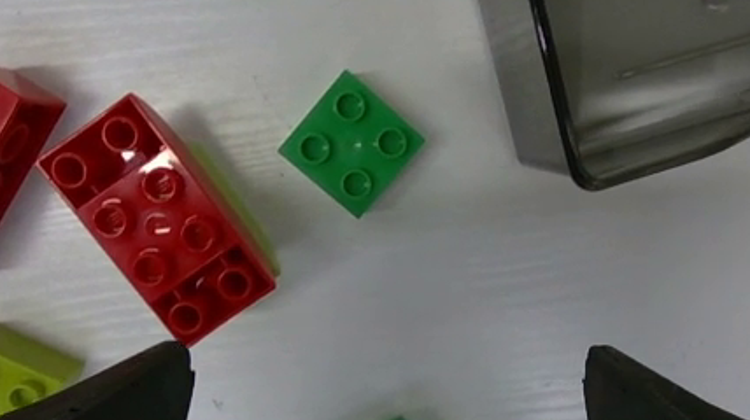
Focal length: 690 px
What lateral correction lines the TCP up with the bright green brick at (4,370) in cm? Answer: 11.6 centimeters left
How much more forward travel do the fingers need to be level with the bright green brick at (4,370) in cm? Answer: About 2.7 centimeters
